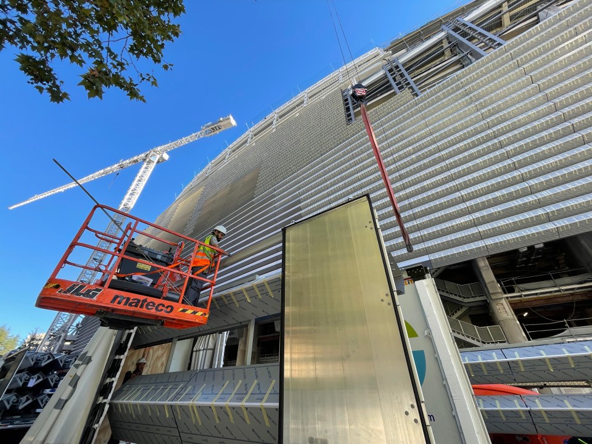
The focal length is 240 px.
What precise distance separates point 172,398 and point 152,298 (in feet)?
5.92

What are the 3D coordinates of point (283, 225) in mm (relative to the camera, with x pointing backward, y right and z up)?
(-7887, -416, -112)

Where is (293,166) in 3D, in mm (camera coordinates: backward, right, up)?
(-10523, -122, 2448)

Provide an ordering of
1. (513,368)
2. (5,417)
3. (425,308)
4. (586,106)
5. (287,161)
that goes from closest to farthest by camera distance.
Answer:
1. (425,308)
2. (513,368)
3. (586,106)
4. (5,417)
5. (287,161)

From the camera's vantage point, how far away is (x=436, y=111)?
22.7 feet

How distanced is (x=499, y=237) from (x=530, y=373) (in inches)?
83.5

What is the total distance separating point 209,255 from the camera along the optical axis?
483 centimetres

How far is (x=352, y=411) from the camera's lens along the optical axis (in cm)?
178

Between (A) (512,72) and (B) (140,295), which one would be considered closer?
(B) (140,295)

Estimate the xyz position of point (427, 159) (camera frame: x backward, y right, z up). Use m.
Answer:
(-6.11, 3.35, 1.59)

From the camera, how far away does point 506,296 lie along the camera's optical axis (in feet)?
27.5

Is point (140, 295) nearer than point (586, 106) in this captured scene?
Yes

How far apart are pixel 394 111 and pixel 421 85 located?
241 cm

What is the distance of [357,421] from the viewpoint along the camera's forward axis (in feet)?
5.68

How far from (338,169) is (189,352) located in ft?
21.9

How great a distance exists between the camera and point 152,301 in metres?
3.44

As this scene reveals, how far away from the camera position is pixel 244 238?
9.09 m

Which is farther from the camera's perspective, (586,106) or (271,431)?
(586,106)

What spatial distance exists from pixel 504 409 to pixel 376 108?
9.14 meters

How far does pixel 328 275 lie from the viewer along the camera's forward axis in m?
2.50

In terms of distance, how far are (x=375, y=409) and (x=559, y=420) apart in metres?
2.34

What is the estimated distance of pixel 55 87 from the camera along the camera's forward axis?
328cm

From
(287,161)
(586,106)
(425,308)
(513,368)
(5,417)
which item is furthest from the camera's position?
(287,161)
